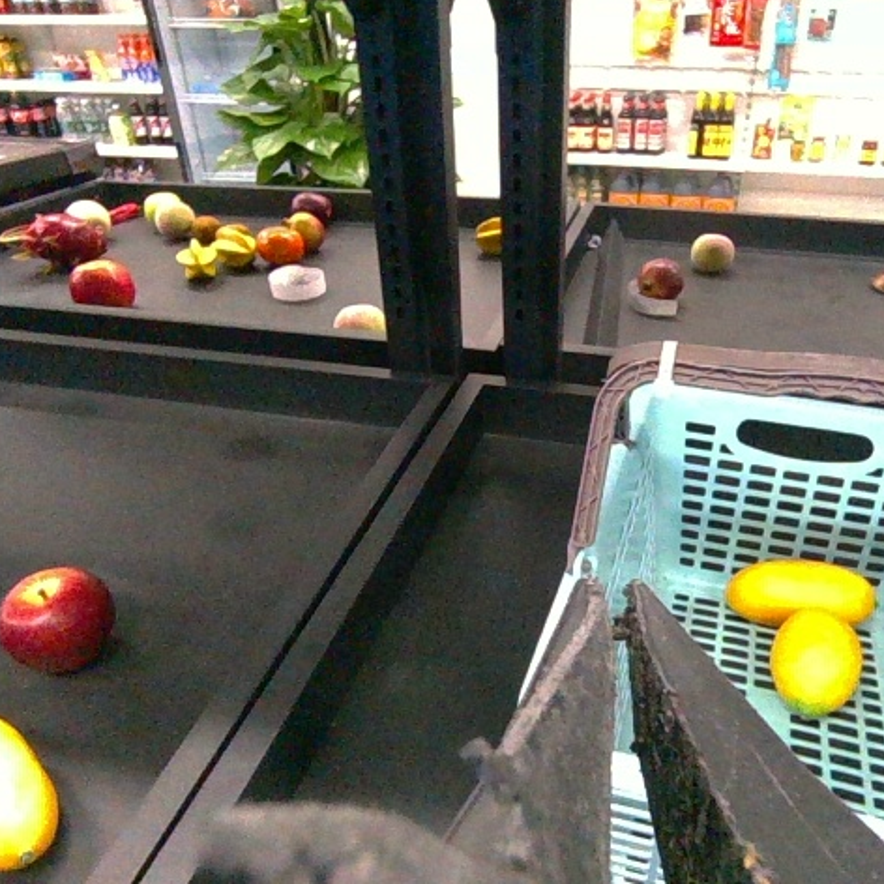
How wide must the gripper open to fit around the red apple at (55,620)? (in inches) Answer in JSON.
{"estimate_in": 3.2}

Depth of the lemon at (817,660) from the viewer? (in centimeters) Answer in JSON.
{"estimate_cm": 53.7}

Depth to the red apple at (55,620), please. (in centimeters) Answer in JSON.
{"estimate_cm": 58.1}

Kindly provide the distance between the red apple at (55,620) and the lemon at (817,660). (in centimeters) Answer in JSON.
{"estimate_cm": 58.2}

